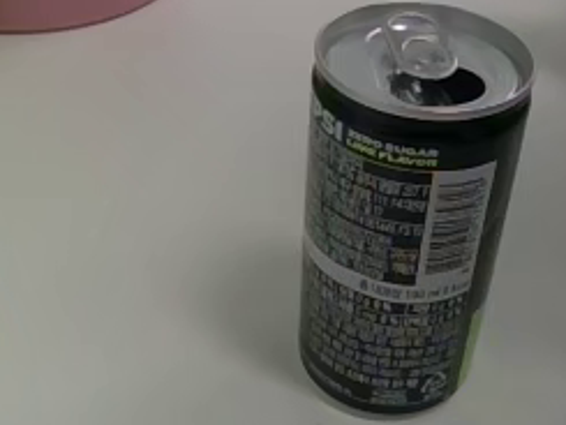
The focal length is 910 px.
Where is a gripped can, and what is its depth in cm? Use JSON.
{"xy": [414, 148], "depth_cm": 19.9}
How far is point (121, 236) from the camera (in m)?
0.308
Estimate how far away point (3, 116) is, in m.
0.359
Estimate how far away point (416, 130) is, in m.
0.197
